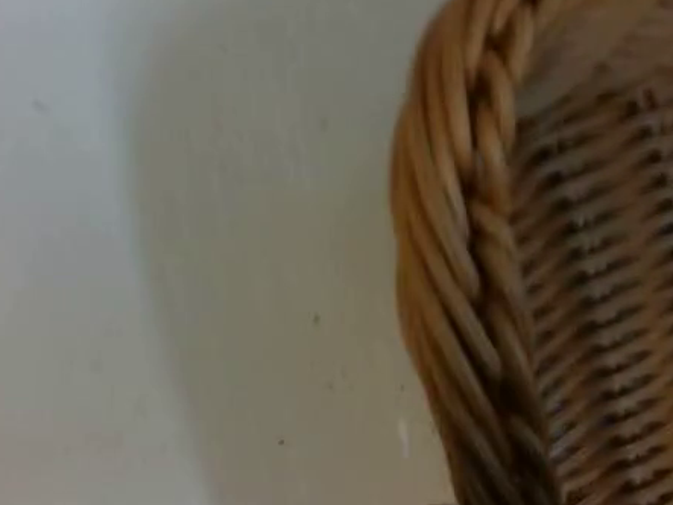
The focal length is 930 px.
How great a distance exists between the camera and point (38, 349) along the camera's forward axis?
0.579ft

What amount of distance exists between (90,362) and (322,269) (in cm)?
4.9

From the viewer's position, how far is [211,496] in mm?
186

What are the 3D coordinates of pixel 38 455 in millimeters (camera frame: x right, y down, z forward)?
(-57, 39, 177)

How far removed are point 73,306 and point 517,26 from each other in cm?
9.6

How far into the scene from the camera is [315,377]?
0.191 m

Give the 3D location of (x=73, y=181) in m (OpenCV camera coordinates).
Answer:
(-0.050, -0.013, 0.177)

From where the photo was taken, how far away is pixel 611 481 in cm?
19.8

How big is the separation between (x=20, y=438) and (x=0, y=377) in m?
0.012

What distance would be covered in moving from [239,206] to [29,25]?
0.165 feet

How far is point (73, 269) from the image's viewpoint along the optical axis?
177 millimetres

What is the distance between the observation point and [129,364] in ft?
0.593

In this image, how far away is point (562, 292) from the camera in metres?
0.191

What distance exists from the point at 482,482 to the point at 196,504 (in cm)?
7.4

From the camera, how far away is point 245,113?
18.5 centimetres

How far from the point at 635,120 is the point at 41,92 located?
0.117m

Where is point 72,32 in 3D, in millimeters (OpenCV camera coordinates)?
(-49, -41, 176)

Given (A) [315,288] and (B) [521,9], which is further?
(A) [315,288]

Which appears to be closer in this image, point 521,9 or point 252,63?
point 521,9

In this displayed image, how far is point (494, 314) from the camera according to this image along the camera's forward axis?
13.6 cm
